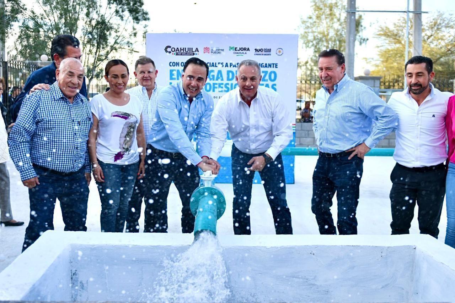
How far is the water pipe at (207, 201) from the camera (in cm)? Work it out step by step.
Edge pixels: (207, 171), (216, 235)
Real span ≈ 35.4 cm
Span in the image = √((216 − 207)² + (235 − 171)²) = 65 px
Focal length ≈ 460 px
Distance = focal length × real span ÷ span in the image = 460 × 35.4 ÷ 65 = 250.5 cm
